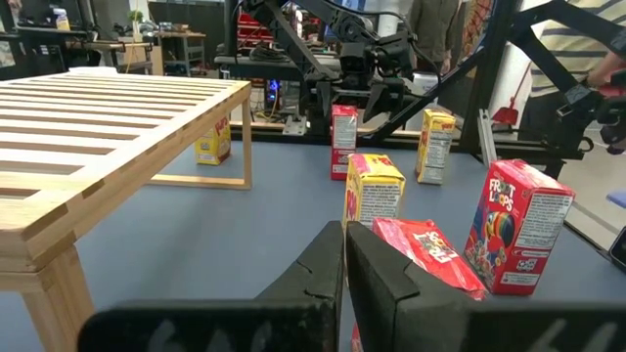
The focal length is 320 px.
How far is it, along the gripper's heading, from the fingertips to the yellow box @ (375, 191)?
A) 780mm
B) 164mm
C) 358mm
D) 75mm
B
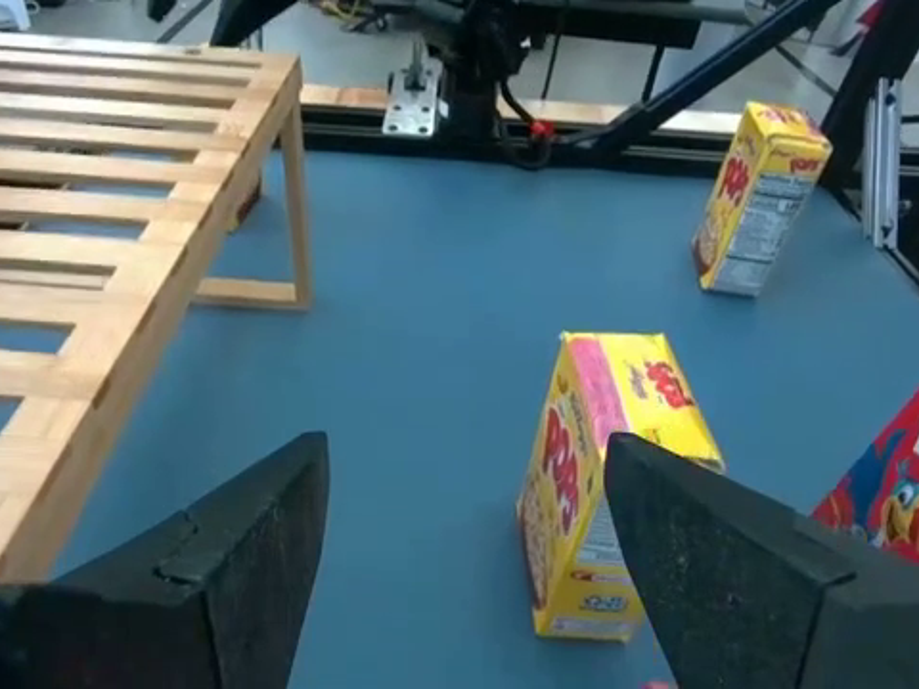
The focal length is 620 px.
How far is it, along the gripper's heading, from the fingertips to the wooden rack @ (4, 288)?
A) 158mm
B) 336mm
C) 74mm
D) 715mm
C
